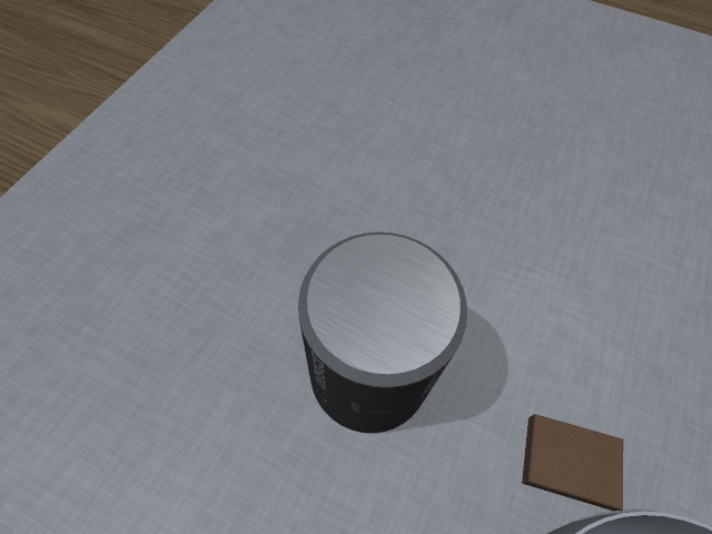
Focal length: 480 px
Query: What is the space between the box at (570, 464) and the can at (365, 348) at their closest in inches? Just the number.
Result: 2.5
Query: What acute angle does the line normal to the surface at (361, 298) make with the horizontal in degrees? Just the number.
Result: 90
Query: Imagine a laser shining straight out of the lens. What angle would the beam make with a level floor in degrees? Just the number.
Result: 61
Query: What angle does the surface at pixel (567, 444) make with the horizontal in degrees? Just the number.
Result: 0
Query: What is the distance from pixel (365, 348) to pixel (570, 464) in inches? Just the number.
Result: 6.2
